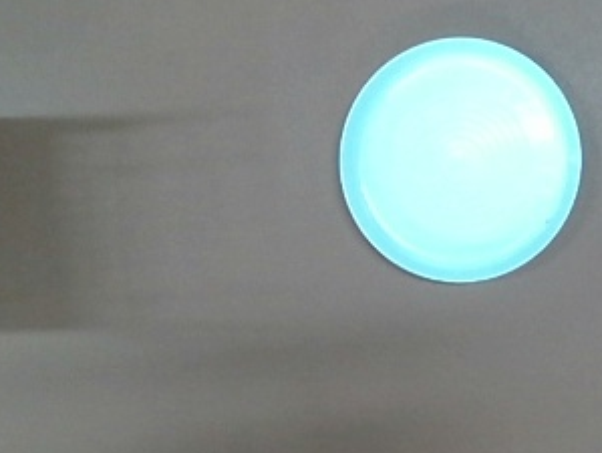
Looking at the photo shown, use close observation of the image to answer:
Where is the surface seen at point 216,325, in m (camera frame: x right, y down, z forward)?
(-0.067, 0.081, 0.652)

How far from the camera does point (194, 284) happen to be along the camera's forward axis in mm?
654

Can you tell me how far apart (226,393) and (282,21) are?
0.300 metres

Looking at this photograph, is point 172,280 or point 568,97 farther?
point 172,280

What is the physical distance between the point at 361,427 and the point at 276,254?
0.157m

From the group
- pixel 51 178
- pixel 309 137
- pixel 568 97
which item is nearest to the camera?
pixel 568 97

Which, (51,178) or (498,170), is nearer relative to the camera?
(498,170)

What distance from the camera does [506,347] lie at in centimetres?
60.2

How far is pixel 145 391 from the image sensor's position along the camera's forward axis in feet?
2.190

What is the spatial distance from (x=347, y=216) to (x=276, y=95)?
10.8 centimetres

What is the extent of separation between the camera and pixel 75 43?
0.666 meters

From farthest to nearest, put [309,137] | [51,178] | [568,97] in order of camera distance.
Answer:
1. [51,178]
2. [309,137]
3. [568,97]

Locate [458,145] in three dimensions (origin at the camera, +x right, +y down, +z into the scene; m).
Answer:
(0.121, -0.062, 0.599)

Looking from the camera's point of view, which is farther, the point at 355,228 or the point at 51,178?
the point at 51,178

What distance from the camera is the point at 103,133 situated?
0.664 m

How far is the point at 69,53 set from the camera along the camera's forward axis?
667 mm

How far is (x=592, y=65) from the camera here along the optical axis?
58.0 cm

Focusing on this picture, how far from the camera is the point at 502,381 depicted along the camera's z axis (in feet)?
1.980

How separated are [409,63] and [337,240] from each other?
0.485 feet

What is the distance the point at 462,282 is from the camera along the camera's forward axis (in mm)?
608

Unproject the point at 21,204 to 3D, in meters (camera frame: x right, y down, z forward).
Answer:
(-0.222, -0.015, 0.682)

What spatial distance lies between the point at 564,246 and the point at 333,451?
0.253m

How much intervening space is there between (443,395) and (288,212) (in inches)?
7.59
